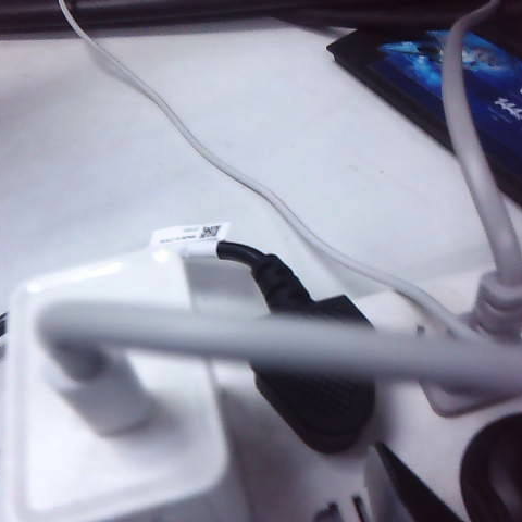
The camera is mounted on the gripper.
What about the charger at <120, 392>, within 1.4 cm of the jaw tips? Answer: no
